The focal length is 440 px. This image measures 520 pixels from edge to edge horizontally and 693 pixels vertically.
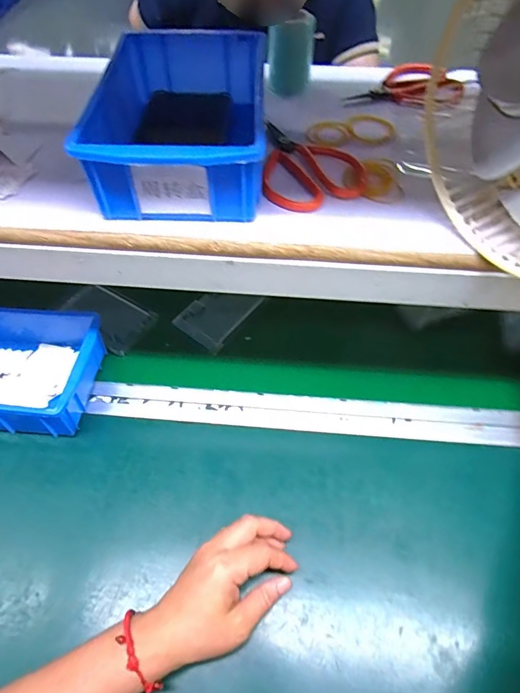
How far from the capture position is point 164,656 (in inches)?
12.86

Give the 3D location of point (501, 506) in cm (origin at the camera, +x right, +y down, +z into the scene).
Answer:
(24.0, 15.9, 43.4)

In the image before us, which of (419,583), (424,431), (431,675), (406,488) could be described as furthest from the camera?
(424,431)

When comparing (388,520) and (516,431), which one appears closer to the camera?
(388,520)

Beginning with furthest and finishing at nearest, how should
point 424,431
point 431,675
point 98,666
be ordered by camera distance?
point 424,431 > point 431,675 > point 98,666

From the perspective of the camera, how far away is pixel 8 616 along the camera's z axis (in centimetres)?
38.6

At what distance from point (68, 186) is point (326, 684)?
1.598 ft

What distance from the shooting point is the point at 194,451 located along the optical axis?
1.545 feet

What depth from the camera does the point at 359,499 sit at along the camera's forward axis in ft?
1.45

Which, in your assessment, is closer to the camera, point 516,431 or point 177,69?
point 177,69

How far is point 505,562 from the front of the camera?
40.3cm

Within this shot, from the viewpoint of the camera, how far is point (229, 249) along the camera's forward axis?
33.5cm

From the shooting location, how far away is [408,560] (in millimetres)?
414

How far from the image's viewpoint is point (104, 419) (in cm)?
49.9

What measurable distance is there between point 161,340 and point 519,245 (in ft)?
1.32

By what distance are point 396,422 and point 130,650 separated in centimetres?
33.8

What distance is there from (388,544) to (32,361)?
1.465ft

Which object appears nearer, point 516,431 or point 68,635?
point 68,635

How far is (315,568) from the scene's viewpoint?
408 mm

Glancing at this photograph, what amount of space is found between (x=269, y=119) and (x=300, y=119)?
31mm

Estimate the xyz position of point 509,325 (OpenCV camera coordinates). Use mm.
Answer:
(321, -26, 561)

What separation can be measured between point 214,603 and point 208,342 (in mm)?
296

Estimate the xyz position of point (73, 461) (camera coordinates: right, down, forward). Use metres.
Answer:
(-0.198, 0.122, 0.464)
